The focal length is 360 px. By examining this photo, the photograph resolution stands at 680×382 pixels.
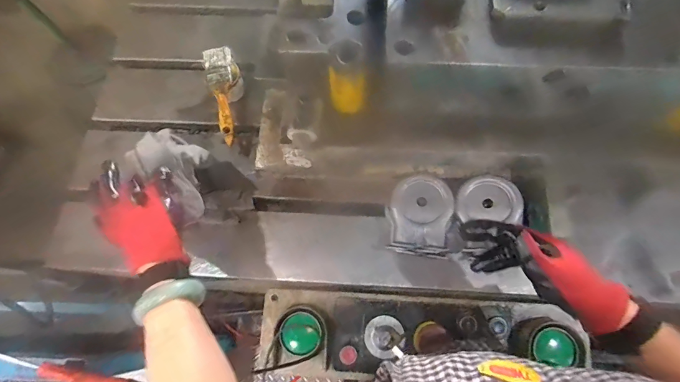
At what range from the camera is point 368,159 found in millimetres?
605

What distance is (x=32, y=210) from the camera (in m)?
1.990

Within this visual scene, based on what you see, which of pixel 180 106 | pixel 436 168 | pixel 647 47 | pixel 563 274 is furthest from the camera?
pixel 180 106

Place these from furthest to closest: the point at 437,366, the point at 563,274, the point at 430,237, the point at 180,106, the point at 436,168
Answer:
the point at 180,106 → the point at 436,168 → the point at 430,237 → the point at 563,274 → the point at 437,366

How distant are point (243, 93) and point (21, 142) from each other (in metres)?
2.104

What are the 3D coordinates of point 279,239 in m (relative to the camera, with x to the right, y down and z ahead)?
(-0.102, 0.083, 0.610)

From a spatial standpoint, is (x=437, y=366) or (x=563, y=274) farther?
(x=563, y=274)

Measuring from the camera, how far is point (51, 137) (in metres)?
2.153

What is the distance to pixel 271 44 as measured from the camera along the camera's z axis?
0.626 meters

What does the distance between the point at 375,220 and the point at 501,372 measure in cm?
33.5

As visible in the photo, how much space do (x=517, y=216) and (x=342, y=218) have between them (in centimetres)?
27.5

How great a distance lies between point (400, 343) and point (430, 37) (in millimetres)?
472

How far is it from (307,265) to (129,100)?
18.50 inches

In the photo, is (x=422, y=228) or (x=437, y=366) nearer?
(x=437, y=366)

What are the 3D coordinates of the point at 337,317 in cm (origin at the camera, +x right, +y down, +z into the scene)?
(-0.5, 21.8, 61.6)

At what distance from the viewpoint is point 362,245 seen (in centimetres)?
60.5

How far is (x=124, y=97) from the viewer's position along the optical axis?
27.31 inches

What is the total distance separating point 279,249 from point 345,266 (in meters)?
0.115

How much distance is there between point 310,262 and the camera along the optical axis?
1.987ft

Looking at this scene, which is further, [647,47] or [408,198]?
[408,198]

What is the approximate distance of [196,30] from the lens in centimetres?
76.8

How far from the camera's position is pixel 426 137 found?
21.64 inches

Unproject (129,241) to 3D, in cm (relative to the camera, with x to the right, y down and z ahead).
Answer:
(-24.5, 5.9, 41.7)
